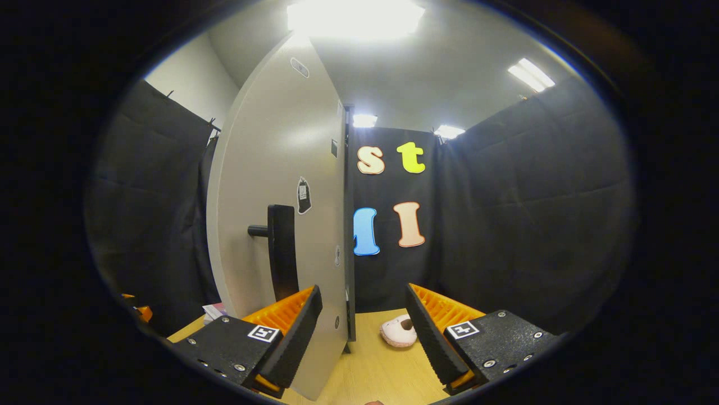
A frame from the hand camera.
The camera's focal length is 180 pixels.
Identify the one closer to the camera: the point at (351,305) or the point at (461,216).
The point at (351,305).
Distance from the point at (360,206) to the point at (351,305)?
69.1 centimetres.
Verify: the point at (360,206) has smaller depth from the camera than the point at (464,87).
Yes.
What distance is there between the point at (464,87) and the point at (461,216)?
216.9 centimetres.
